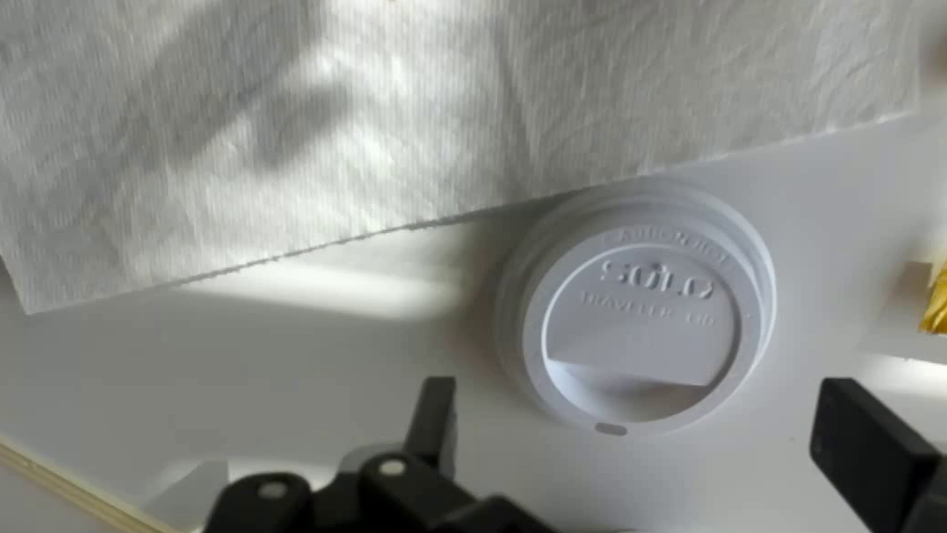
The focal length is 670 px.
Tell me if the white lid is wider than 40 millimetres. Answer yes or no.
Yes.
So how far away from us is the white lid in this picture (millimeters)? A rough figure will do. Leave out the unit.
204
